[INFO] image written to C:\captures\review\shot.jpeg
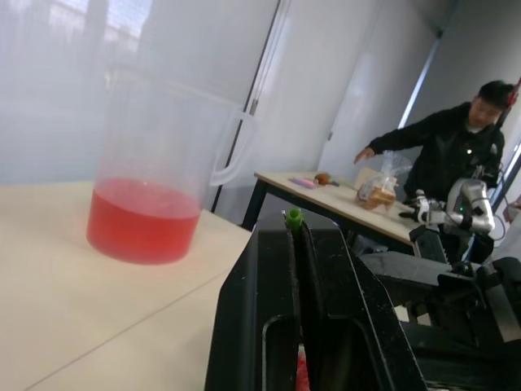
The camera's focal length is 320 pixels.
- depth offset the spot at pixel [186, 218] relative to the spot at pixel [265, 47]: -77.8 centimeters.
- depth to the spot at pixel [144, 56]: 86.8 centimeters.
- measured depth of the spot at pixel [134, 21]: 80.6 centimeters.
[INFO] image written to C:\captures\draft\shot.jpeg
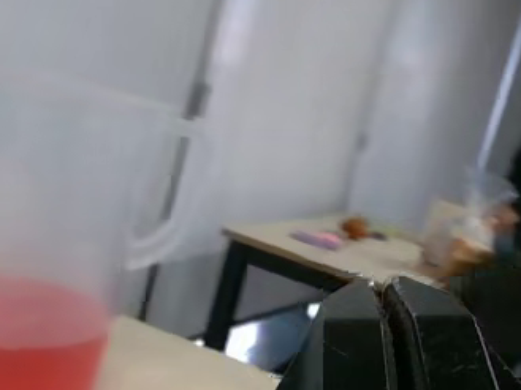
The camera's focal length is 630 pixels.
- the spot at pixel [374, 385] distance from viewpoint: 6.4 centimeters.
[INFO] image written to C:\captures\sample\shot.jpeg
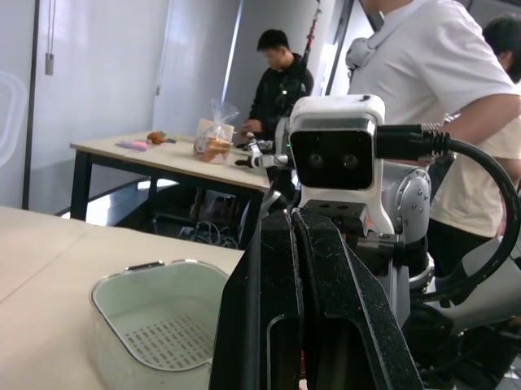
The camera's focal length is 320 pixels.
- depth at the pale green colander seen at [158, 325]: 35.9 centimeters.
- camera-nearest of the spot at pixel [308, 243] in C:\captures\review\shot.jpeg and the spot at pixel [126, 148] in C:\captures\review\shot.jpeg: The spot at pixel [308, 243] in C:\captures\review\shot.jpeg.
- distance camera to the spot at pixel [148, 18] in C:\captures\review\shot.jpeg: 83.3 centimeters.
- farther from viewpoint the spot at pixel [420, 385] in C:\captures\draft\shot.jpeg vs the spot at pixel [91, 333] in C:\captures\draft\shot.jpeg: The spot at pixel [91, 333] in C:\captures\draft\shot.jpeg.
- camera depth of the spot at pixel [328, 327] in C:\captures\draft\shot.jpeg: 7.3 centimeters.
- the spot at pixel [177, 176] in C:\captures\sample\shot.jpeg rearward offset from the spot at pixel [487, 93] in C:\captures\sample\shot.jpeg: 48.3 centimeters.
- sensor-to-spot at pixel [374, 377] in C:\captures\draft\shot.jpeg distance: 6.5 centimeters.
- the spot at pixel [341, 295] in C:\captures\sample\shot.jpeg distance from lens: 6.0 centimeters.
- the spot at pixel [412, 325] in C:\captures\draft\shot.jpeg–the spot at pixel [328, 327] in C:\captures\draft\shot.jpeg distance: 1.0 centimeters.
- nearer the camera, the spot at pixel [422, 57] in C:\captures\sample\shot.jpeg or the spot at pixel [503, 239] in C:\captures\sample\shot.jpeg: The spot at pixel [503, 239] in C:\captures\sample\shot.jpeg.
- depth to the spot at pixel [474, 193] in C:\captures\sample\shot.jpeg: 101.5 centimeters.
